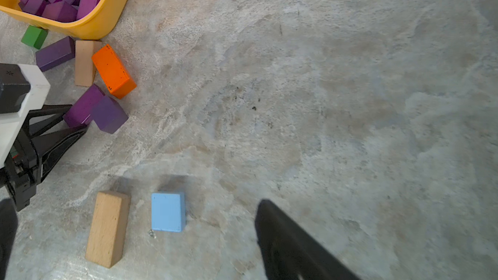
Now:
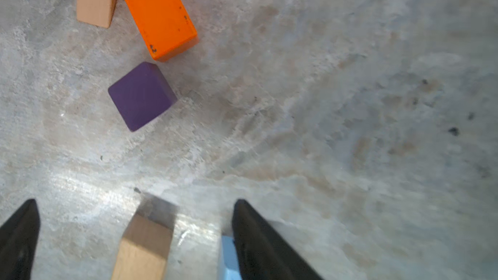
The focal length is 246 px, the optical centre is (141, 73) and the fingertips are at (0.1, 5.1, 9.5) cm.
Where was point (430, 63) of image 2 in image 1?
[237, 79]
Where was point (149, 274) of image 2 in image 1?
[113, 208]
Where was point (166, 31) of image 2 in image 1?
[115, 79]
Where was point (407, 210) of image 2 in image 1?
[244, 153]
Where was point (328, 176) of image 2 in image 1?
[205, 143]
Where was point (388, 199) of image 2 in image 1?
[234, 149]
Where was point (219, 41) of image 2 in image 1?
[146, 84]
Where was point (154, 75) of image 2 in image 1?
[115, 104]
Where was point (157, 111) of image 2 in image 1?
[117, 124]
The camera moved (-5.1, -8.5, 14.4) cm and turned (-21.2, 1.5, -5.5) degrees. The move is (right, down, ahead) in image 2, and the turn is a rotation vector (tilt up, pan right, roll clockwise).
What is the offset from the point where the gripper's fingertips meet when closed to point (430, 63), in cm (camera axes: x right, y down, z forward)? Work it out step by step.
Match in image 1: (237, 79)
Lens distortion: small
With the camera's turn undone = (237, 79) rotated by (21.2, -1.5, 5.5) degrees = (238, -5)
Parallax in x = 238 − 430 = -192 px
Pixels from centre = 238 − 141 = 97 px
Depth = (focal length × move right − pixels from centre × move ahead) / parallax = (246 × (-5.1) − 97 × 14.4) / (-192) = (-1254.6 − 1396.8) / (-192) = -2651.4 / (-192) = 13.8 cm
Right of the camera = (x − centre x) × depth / focal length = (430 − 141) × 13.8 / 246 = 16.2 cm
Down from the camera = (y − centre y) × depth / focal length = (63 − 73) × 13.8 / 246 = -0.6 cm
From the fingertips = (right, down, depth) − fingertips = (16.2, -0.6, 13.8) − (0.1, 5.1, 9.5) = (16.1, -5.7, 4.3) cm
Is that point where the fingertips would close? no
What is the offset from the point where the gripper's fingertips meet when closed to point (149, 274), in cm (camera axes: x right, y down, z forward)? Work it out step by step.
Match in image 1: (113, 208)
Lens distortion: small
With the camera's turn undone = (113, 208) rotated by (21.2, -1.5, 5.5) degrees = (103, 103)
Parallax in y = 103 − 274 = -171 px
Pixels from centre = 103 − 73 = 30 px
Depth = (focal length × move down − pixels from centre × move ahead) / parallax = (246 × (-8.5) − 30 × 14.4) / (-171) = (-2091 − 432) / (-171) = -2523 / (-171) = 14.8 cm
Right of the camera ≈ 0.5 cm
Down from the camera ≈ 11.3 cm
From the fingertips = (right, down, depth) − fingertips = (0.5, 11.3, 14.8) − (0.1, 5.1, 9.5) = (0.4, 6.2, 5.3) cm
Is that point where the fingertips would close? no
